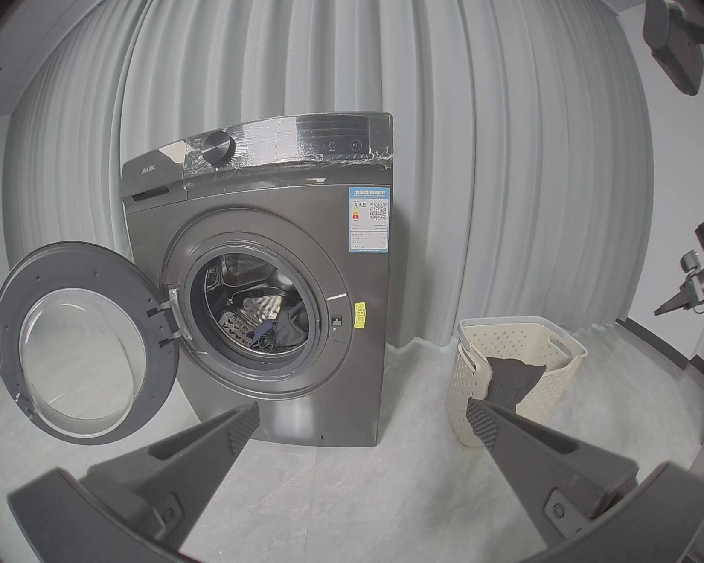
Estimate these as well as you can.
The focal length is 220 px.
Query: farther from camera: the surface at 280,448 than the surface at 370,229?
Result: Yes.
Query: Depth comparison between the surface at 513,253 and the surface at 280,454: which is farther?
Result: The surface at 513,253.
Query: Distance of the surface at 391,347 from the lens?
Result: About 109.7 cm.
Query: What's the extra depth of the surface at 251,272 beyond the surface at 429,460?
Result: About 19.2 cm.
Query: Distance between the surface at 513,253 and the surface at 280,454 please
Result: About 127.9 cm.
